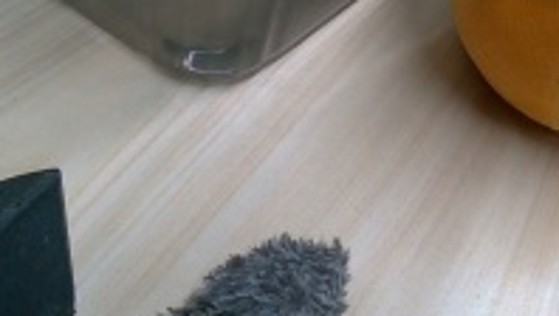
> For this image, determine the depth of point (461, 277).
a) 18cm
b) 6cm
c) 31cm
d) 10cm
a
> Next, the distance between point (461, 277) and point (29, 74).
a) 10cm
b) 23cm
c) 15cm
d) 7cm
c
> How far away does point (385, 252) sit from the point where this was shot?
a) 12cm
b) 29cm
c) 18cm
c
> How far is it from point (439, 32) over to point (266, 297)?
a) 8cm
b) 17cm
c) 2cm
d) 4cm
b
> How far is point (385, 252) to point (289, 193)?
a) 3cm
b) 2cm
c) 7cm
a
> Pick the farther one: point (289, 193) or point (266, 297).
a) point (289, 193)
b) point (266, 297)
a
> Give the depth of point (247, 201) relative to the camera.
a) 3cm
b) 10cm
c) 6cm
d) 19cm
d
